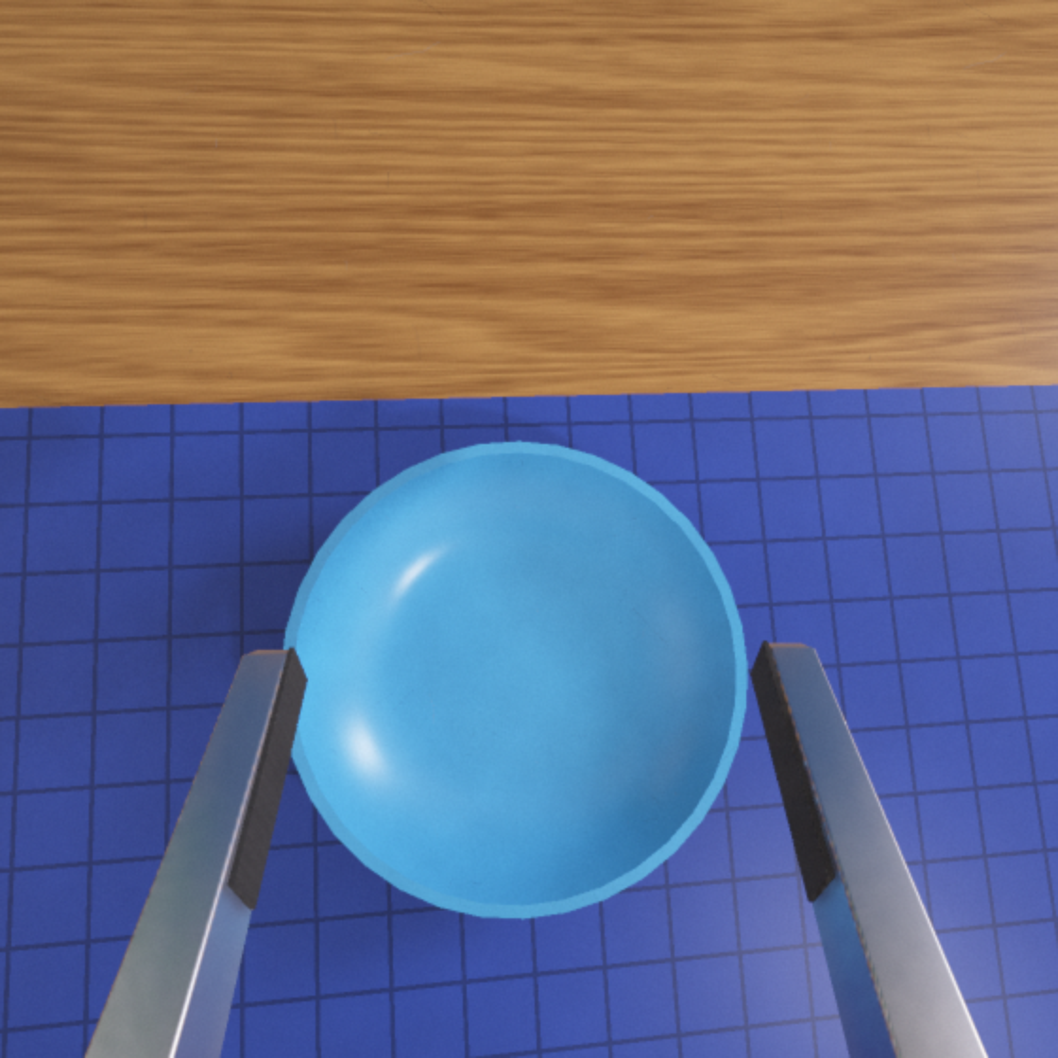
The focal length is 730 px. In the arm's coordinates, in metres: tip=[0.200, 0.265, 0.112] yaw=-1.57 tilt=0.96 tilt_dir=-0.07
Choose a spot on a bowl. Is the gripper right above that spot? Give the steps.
Bowl: at (516, 679)
Going straight down, the gripper lands at: (497, 649)
Gap right in the picture: about 0.006 m
Gap up in the picture: about -0.009 m
Picture right, in the arm's axes = (cos(yaw), sin(yaw)) = (cos(-1.57), sin(-1.57)) = (0.001, -1.000)
Picture up, in the arm's axes = (-sin(yaw), cos(yaw)) = (1.000, 0.001)
Move = gap right * picture right + gap up * picture up = 0.006 * (0.001, -1.000) + (-0.009) * (1.000, 0.001) = (-0.009, -0.006) m
Target = tip + move = (0.200, 0.265) + (-0.009, -0.006) = (0.191, 0.259) m
Length of the move = sqrt((-0.009)^2 + (-0.006)^2) = 0.011 m
Lined up (within 0.02 m)? 0.011 < 0.02, so yes
